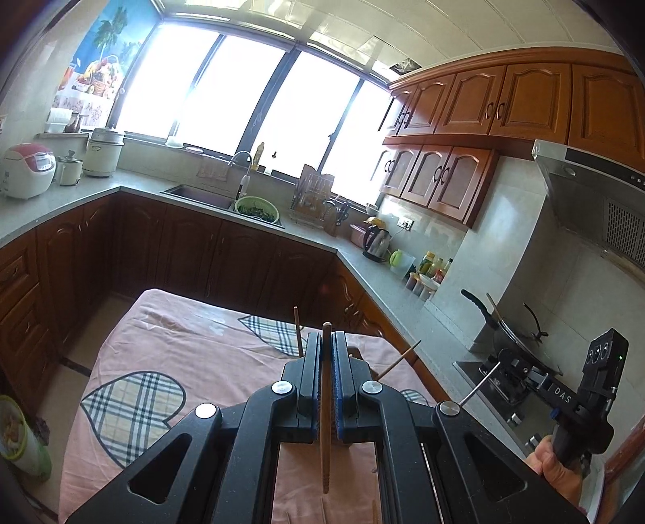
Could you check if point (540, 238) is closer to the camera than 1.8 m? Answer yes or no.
yes

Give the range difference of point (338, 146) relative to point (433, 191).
around 0.64 m

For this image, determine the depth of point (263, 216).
around 1.74 m

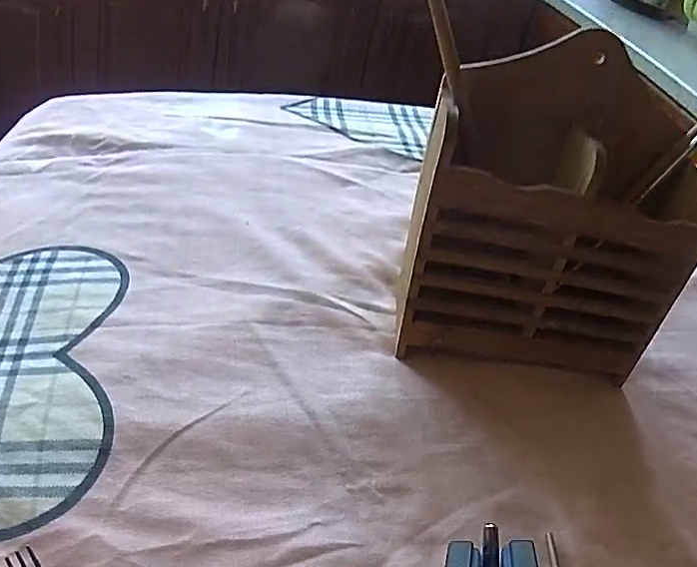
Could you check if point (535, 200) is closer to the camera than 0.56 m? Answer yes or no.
yes

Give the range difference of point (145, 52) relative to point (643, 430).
around 1.16 m

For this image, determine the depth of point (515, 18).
around 1.55 m

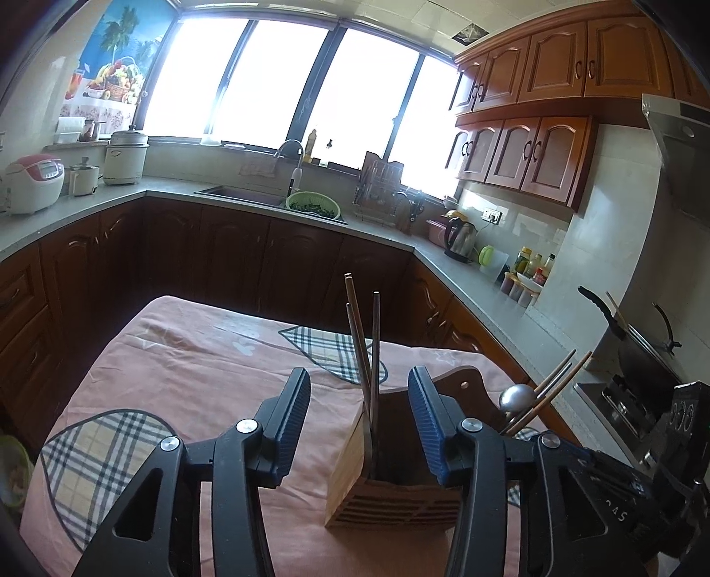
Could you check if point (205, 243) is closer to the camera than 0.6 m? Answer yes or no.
no

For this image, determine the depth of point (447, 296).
around 1.12 m

